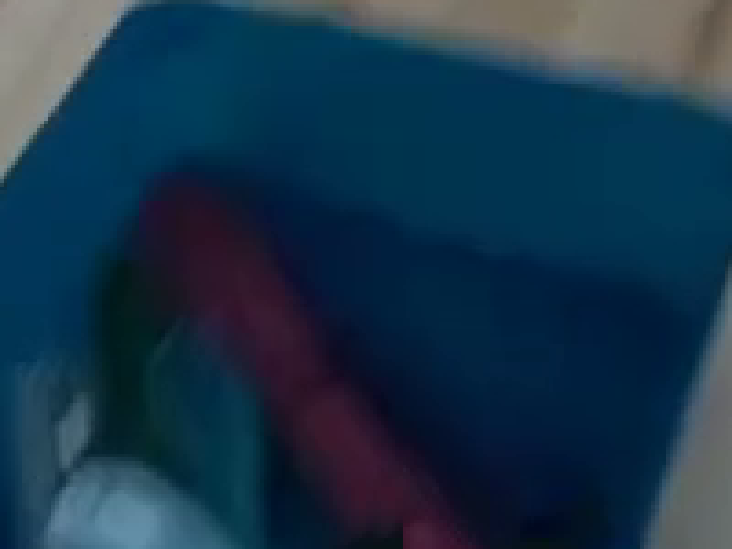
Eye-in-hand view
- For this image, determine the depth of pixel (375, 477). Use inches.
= 12.1
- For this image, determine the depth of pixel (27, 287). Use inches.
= 12.9
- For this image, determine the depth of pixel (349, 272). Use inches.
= 14.5
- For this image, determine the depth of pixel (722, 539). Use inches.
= 12.1
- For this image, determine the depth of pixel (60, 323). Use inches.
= 13.3
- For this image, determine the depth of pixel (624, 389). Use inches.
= 13.3
